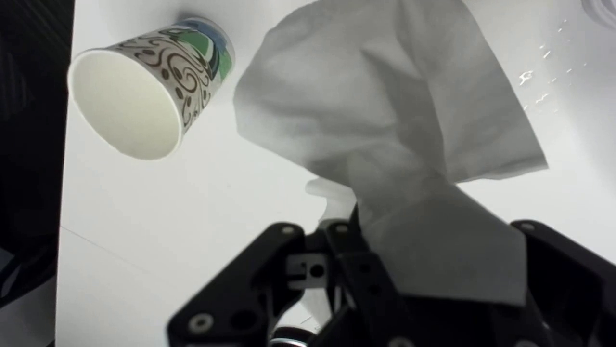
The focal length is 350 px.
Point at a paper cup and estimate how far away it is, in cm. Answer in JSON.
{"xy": [144, 82], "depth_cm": 23.5}
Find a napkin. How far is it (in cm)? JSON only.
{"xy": [375, 97], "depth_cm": 14.3}
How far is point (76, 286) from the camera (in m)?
0.787
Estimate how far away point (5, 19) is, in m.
1.180
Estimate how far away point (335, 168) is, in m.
0.149
